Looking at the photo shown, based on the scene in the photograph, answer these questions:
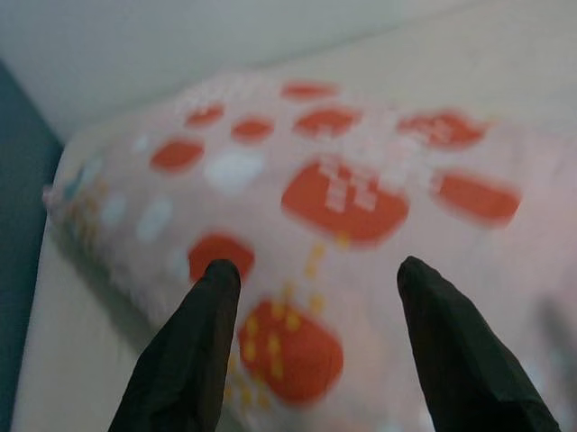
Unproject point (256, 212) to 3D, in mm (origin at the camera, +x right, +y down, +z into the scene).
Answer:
(-25, -1, 265)

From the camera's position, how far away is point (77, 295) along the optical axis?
42.8cm

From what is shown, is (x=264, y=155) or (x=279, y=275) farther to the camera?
(x=264, y=155)

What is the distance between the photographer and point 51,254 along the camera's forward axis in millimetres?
487

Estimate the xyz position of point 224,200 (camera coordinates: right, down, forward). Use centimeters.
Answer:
(-5.2, -1.1, 28.4)

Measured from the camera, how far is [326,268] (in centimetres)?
22.3

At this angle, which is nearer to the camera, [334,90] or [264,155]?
[264,155]

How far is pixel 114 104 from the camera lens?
79.1 cm

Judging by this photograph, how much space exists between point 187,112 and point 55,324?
0.28 m

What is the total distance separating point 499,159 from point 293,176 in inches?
5.86

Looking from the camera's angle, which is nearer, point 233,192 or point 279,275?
point 279,275

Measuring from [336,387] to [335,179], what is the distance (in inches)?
5.51

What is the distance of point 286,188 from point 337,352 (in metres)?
0.12

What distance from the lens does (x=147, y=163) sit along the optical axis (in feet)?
1.17

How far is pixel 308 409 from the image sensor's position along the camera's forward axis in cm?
18.8

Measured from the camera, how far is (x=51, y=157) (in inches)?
27.71

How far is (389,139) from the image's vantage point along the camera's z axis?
11.33 inches

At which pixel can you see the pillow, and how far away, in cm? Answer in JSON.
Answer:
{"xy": [343, 199], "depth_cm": 25.2}
